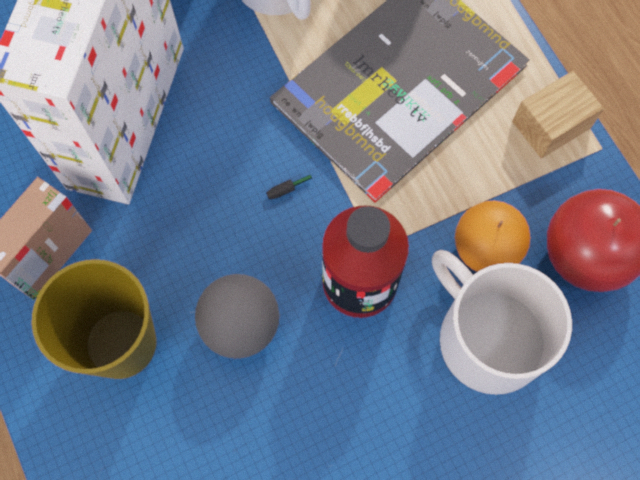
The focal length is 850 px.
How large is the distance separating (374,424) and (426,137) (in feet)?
0.83

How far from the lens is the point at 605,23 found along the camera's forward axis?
1.51 metres

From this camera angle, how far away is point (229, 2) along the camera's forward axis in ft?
2.65

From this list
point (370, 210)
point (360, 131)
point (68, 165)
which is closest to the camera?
point (370, 210)

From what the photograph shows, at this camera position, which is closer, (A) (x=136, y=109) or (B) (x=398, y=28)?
(A) (x=136, y=109)

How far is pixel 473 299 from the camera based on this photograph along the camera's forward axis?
0.71 metres

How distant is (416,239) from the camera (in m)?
0.73

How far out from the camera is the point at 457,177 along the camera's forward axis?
75.0 cm

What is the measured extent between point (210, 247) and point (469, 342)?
0.761 ft

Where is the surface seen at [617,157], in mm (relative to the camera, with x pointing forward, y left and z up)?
(757, -264, 73)

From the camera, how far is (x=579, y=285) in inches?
26.89

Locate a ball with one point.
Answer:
(237, 316)

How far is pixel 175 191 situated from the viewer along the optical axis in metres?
0.75

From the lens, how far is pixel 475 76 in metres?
0.77

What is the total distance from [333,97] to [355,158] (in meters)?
0.06

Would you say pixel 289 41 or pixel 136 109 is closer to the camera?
pixel 136 109

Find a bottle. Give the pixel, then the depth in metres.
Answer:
(363,260), 0.606 metres

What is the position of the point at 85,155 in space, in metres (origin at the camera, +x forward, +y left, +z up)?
(0.654, 0.180, 0.065)

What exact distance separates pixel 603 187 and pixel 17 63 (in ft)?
1.61
